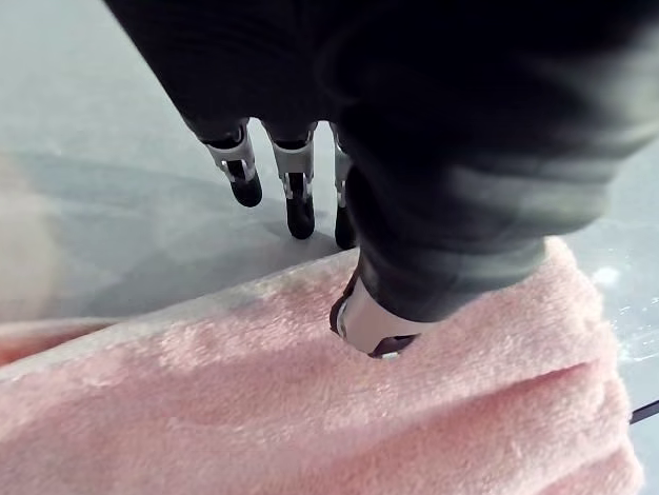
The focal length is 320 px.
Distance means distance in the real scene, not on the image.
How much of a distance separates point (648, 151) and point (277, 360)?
232mm

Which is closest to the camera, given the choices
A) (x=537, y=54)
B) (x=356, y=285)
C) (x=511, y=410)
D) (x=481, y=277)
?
(x=537, y=54)

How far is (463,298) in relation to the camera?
2.96 inches

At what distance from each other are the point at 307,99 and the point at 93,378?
149 mm

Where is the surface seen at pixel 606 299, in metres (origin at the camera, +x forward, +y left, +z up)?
(0.161, -0.145, -0.027)

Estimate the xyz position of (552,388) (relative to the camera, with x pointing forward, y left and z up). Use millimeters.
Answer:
(123, -89, -56)

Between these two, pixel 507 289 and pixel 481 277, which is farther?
pixel 507 289

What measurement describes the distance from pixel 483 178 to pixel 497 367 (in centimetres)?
10.6

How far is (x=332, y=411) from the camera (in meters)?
0.136

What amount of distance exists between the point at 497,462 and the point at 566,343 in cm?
5.5

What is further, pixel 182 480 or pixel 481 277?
pixel 182 480

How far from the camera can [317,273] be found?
148 mm

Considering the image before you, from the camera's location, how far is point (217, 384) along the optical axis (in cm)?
14.2

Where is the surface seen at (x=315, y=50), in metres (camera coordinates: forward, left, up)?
(0.058, 0.002, 0.035)

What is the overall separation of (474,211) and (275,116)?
0.058 m

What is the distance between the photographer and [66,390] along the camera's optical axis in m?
0.140

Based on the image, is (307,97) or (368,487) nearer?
(307,97)

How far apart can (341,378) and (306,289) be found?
0.042 m

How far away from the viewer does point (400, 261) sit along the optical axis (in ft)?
0.219

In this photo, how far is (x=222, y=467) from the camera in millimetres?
136

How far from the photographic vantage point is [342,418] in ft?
0.443

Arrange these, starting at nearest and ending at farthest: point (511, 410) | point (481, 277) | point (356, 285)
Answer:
point (481, 277) → point (356, 285) → point (511, 410)

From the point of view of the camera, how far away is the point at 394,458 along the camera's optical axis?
0.419ft
